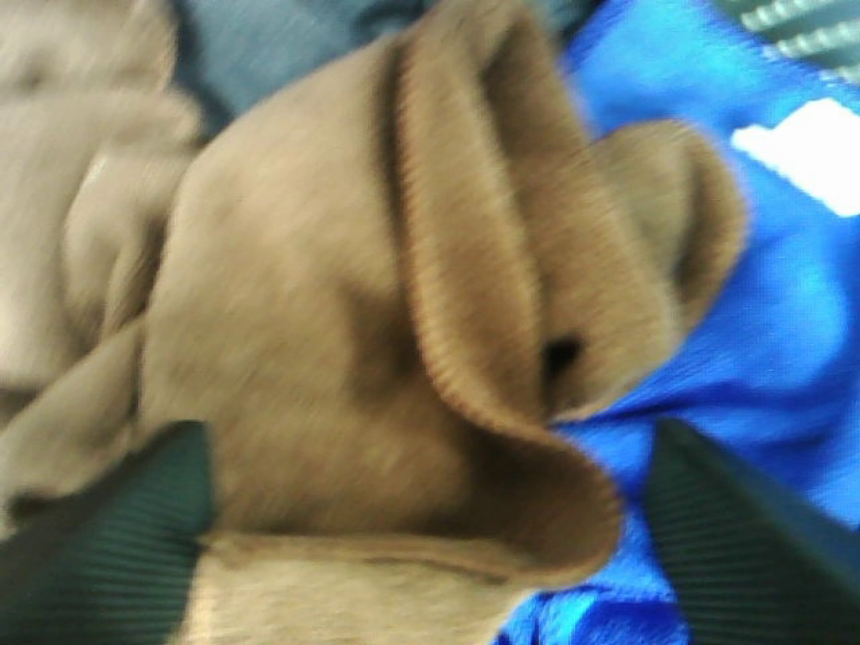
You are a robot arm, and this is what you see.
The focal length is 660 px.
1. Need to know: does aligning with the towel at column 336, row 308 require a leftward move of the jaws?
Yes.
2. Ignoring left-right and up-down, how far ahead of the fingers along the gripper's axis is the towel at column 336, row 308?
15 mm.
